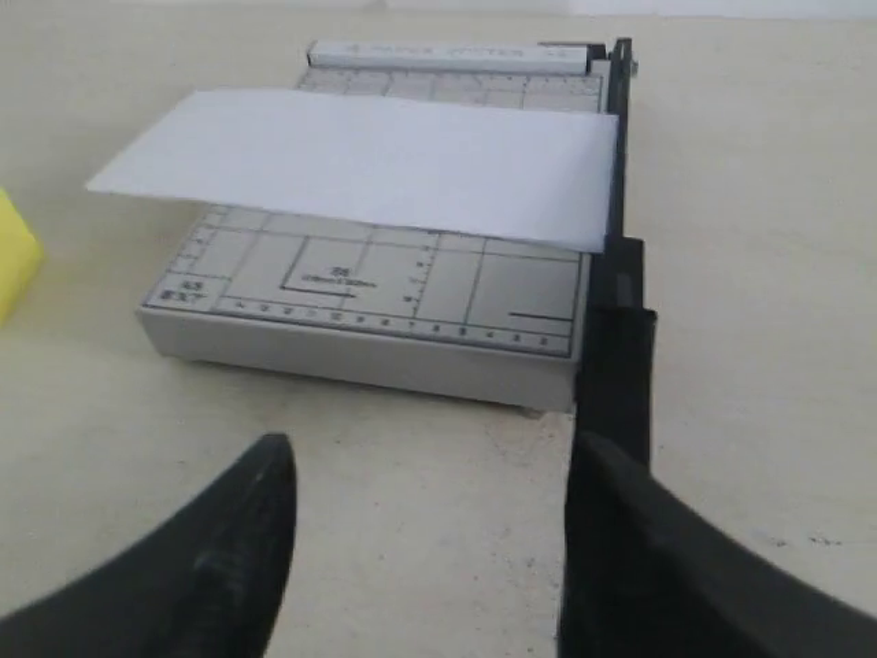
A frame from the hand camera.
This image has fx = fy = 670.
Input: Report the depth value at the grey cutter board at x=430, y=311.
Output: Depth: 25.8 cm.
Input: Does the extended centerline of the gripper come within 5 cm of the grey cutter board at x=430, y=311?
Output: yes
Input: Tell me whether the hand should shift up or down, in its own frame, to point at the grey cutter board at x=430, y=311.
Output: You'd move down.
